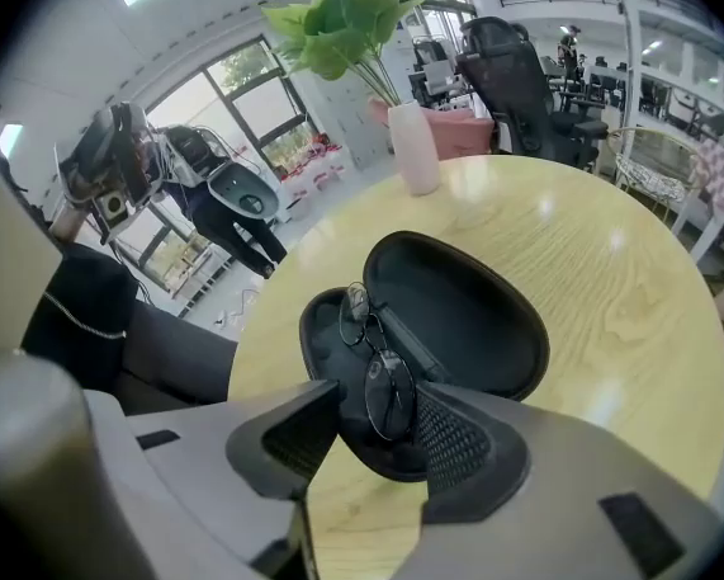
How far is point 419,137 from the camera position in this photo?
19.5 cm

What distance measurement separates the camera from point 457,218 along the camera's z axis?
0.20m

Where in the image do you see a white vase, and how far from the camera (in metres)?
(411, 150), 0.211 metres

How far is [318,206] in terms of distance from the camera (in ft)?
7.87

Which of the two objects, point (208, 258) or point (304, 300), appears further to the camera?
point (208, 258)

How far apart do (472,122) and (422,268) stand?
1254 millimetres

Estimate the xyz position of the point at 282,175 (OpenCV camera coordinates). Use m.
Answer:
(-1.157, -1.621, 2.417)

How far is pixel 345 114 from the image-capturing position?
6.596ft

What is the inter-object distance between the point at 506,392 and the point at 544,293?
87mm

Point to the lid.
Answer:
[474, 312]

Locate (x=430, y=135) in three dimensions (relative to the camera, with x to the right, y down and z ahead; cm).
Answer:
(8.4, -19.7, 19.5)

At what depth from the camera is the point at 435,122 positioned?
2.739 feet

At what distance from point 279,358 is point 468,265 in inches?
8.09

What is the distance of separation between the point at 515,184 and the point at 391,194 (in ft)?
0.63

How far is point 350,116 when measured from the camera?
205.1cm

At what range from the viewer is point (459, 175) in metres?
0.26

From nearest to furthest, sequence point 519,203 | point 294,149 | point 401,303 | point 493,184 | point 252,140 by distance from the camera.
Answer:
point 401,303 < point 519,203 < point 493,184 < point 252,140 < point 294,149

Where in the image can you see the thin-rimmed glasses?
[375, 359]

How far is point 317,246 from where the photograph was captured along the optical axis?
0.992 feet

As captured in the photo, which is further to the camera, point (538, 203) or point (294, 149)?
point (294, 149)
